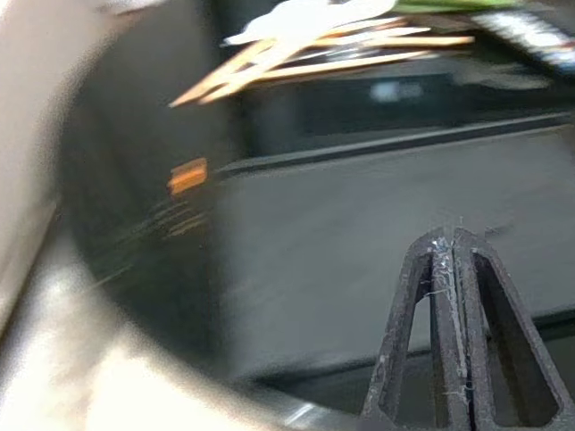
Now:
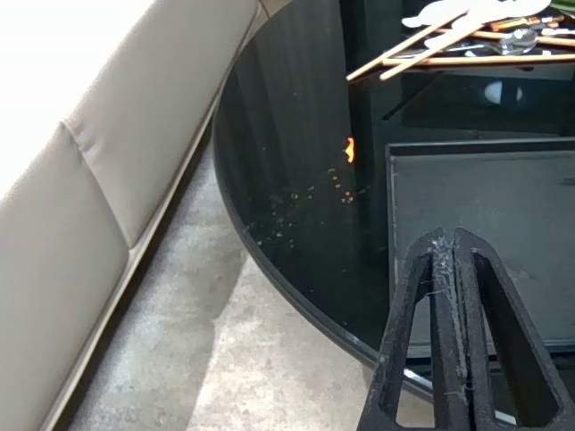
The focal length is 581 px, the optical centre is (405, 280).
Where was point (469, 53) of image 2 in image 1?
[315, 61]
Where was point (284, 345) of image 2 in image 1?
[175, 379]
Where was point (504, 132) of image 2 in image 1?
[351, 136]
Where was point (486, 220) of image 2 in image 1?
[336, 227]
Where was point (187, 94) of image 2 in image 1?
[35, 130]
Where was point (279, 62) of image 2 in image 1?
[117, 88]
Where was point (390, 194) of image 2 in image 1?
[238, 212]
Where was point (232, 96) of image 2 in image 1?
[66, 130]
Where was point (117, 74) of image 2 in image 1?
out of view
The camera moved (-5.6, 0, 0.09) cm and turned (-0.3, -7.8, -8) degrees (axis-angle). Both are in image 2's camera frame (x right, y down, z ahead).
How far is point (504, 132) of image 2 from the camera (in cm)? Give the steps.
Same point in image 1: (351, 136)
Lens distortion: small
With the camera's turn undone = (351, 136) rotated by (0.3, 7.8, 8) degrees = (451, 132)
Disparity in x = 451 - 504 = -53 px
Pixels from centre = 451 - 405 = 46 px
Depth = (focal length * move right - pixels from centre * move ahead) / disparity = (581 * (-5.6) - 46 * 0.09) / (-53) = (-3253.6 - 4.14) / (-53) = -3257.74 / (-53) = 61.5 cm
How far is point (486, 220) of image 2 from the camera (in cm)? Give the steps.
Same point in image 1: (336, 227)
Lens distortion: small
With the camera's turn undone = (336, 227) rotated by (0.3, 7.8, 8) degrees = (423, 221)
Disparity in x = 423 - 486 = -63 px
Pixels from centre = 423 - 405 = 18 px
Depth = (focal length * move right - pixels from centre * move ahead) / disparity = (581 * (-5.6) - 18 * 0.09) / (-63) = (-3253.6 - 1.62) / (-63) = -3255.22 / (-63) = 51.7 cm
